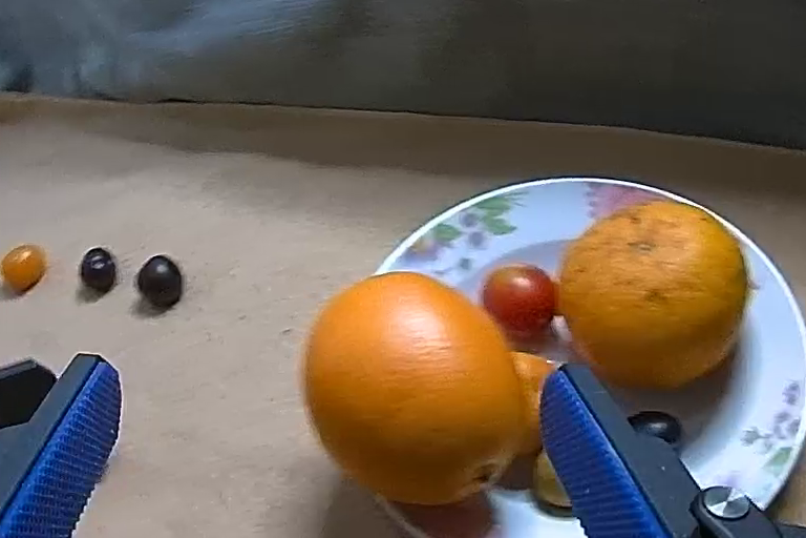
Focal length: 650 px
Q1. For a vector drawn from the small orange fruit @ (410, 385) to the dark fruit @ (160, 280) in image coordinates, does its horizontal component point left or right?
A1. Left.

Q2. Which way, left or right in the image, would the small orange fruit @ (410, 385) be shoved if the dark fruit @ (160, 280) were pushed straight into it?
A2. Right.

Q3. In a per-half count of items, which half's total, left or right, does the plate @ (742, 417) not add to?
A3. Left.

